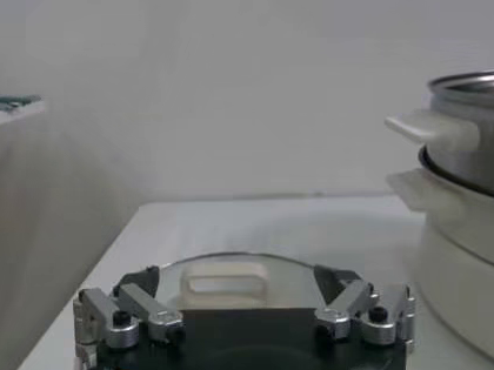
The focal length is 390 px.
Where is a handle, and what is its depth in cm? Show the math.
Position in the image: (429, 128)
Edges: (387, 118), (479, 139)
Span in the image = sqrt((479 - 387)**2 + (139 - 118)**2) = 94 px
Physical span ~ 7.8 cm
Distance from the camera = focal length * physical span / span in the image = 390 * 7.8 / 94 = 32.4 cm
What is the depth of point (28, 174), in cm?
74.6
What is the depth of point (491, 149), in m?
0.28
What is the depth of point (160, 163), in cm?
71.2
